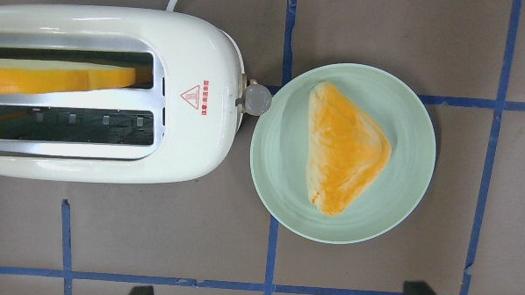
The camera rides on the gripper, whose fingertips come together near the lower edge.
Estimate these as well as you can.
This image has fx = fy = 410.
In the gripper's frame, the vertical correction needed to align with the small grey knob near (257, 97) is 76 millimetres up.
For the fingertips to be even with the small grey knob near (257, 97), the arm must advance 165 millimetres.
